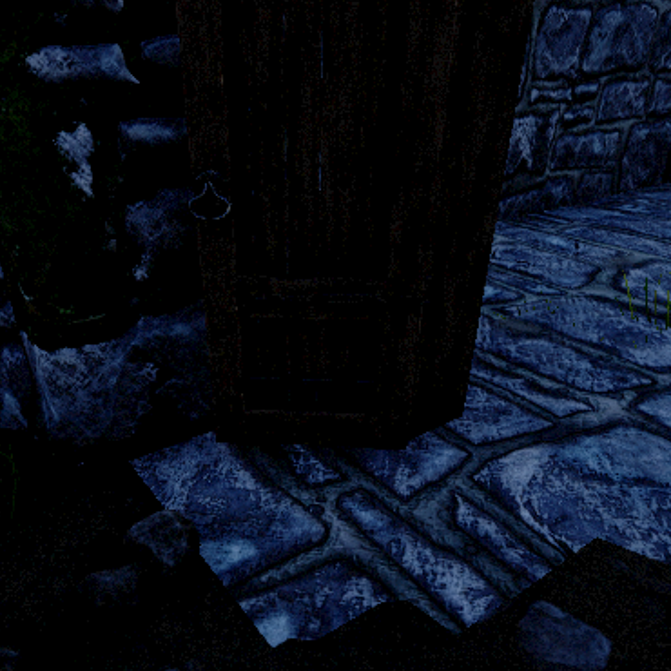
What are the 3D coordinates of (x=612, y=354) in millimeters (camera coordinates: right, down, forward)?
(1537, 135, 3392)

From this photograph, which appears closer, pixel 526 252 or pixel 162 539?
pixel 162 539

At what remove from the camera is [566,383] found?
3.07 metres

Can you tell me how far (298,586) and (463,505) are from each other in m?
0.74

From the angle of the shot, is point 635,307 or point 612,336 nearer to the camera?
point 612,336

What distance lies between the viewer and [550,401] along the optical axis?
2.89 m

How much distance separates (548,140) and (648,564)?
5038 mm

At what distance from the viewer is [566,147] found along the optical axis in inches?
250

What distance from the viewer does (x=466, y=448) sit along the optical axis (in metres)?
2.51

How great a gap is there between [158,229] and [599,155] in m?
5.99

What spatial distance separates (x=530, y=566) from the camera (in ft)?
6.23

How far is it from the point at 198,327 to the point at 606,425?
6.17ft

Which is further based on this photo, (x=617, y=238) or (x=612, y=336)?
(x=617, y=238)

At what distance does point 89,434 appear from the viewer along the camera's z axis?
7.23 ft

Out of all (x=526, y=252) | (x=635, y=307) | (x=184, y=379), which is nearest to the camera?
(x=184, y=379)

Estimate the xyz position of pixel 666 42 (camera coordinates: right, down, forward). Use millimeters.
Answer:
(3421, -2983, 6803)

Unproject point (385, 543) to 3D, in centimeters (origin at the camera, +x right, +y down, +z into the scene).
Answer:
(17, 73, 197)

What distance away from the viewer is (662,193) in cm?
738

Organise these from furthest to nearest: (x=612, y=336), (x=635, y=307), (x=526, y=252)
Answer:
(x=526, y=252) → (x=635, y=307) → (x=612, y=336)

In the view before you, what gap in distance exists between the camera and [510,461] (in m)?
2.43

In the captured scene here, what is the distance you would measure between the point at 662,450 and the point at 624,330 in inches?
51.3

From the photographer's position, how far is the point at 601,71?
6.26 m

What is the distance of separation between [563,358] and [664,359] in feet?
1.79
